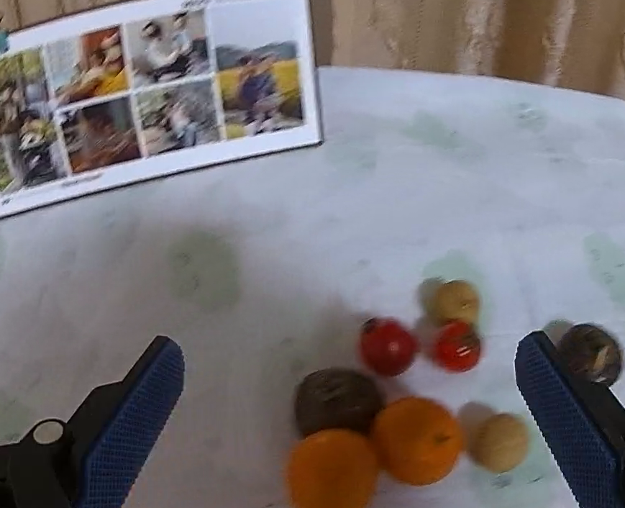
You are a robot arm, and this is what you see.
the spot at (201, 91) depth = 0.317m
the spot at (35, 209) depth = 0.314m
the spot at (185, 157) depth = 0.336m
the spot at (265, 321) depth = 0.242m
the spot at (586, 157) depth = 0.354m
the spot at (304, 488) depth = 0.150m
